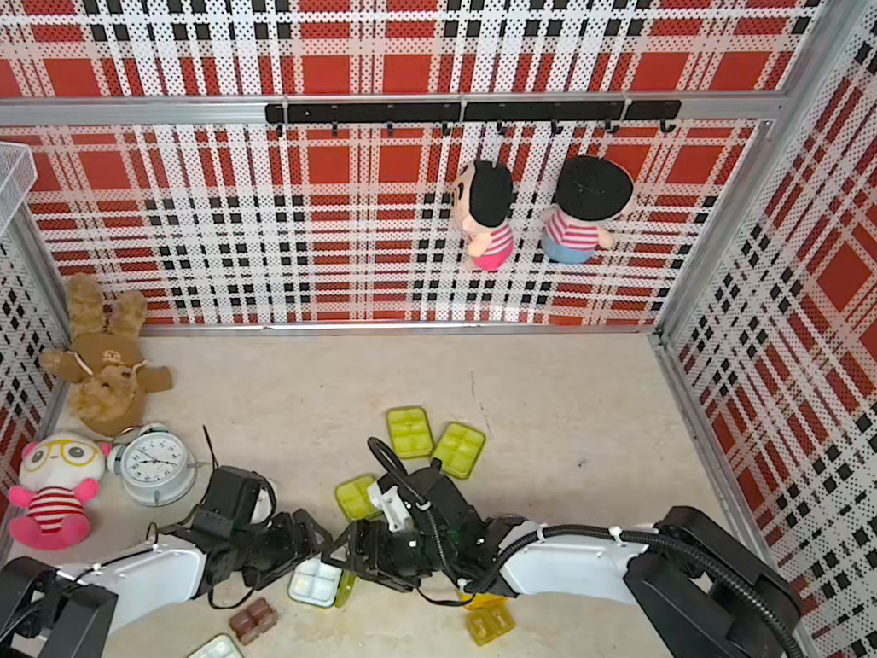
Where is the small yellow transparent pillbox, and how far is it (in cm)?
(484, 627), 84.7 cm
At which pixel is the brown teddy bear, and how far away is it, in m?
(106, 367), 1.051 m
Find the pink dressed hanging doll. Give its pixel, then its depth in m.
(483, 202), 0.963 m
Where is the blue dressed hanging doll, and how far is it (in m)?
(590, 191), 0.939 m
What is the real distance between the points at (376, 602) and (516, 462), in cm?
34.7
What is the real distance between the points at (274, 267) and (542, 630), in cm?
76.7
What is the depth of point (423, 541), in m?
0.770
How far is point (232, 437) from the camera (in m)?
1.084
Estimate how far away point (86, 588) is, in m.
0.480
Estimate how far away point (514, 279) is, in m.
1.223
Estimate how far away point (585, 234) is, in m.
0.995
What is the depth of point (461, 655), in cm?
85.2
